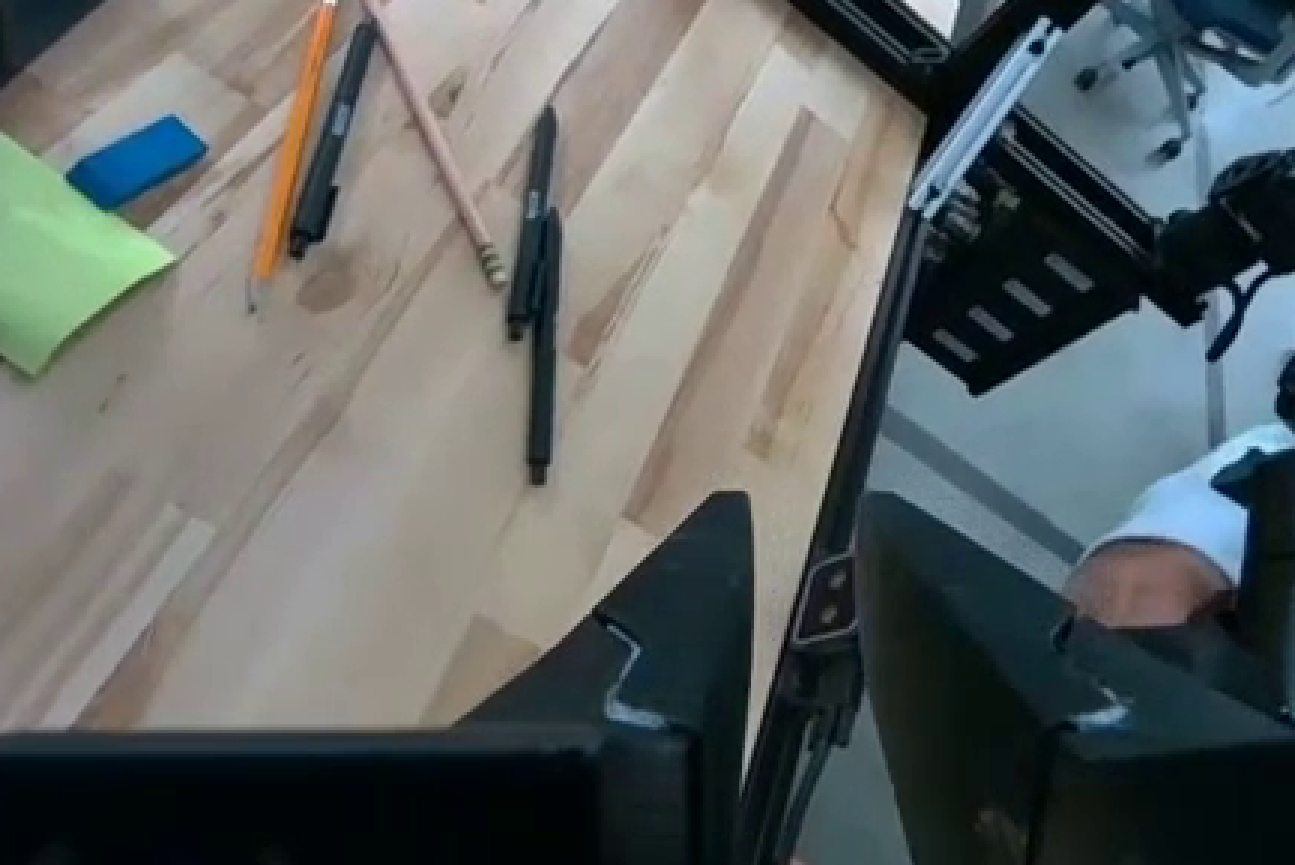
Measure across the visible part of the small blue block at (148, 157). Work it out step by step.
Actual span ~ 4.7 cm
Endpoints: (83, 190), (193, 135)
Span in pixels = sqrt((193 - 83)**2 + (190 - 135)**2) = 123 px
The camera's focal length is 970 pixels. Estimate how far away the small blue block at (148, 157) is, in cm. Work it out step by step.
Distance from the camera = focal length * actual span / span in pixels = 970 * 4.7 / 123 = 37.1 cm
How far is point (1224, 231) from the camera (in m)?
0.729
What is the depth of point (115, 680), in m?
0.301
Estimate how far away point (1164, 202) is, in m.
2.916
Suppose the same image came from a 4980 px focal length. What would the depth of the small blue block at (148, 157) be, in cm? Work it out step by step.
Distance from the camera = focal length * actual span / span in pixels = 4980 * 4.7 / 123 = 190.3 cm
